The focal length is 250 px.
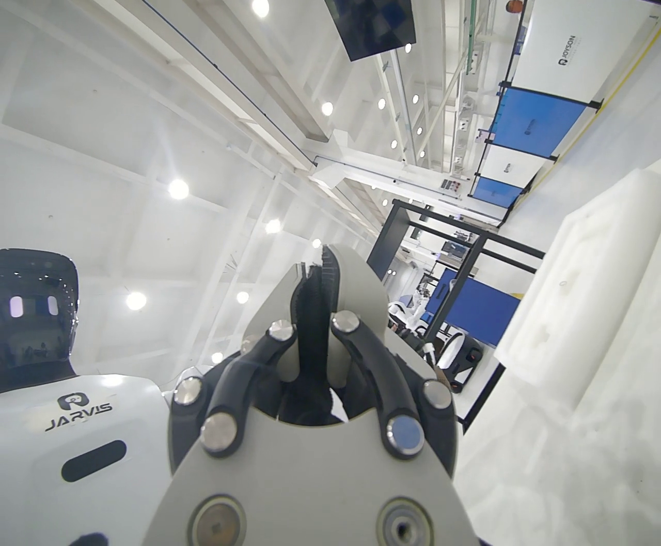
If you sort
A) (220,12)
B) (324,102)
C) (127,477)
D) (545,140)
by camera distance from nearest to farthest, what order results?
(127,477) → (220,12) → (545,140) → (324,102)

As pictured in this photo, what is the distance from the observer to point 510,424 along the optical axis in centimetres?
36.3

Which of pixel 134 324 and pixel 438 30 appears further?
pixel 438 30

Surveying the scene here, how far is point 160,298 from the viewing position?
3262 millimetres

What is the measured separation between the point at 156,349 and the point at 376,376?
4.272 meters

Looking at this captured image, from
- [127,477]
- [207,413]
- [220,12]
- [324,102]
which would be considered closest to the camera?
[207,413]

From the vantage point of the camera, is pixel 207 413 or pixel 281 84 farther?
pixel 281 84

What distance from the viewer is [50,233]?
219.0 cm

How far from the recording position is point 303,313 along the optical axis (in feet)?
0.369

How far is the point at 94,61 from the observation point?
1.945 meters

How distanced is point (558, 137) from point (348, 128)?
10.027ft

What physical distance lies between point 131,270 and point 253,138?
7.275ft

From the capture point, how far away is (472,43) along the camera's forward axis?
4.125 metres

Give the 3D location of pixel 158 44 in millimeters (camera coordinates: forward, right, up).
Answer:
(2076, -1446, 2011)

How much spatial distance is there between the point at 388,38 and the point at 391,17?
8.76 inches

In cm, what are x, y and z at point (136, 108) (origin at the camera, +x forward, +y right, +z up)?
(232.1, -178.6, 155.4)

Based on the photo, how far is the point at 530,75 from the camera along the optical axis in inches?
92.06

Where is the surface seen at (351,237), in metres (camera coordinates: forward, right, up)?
(6.256, 0.796, 0.748)

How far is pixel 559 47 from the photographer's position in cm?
198.3

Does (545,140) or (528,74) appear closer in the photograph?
(528,74)

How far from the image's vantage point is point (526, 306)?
1.338ft

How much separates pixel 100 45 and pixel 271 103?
187.7 centimetres

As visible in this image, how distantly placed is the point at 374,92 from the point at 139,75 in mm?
3781
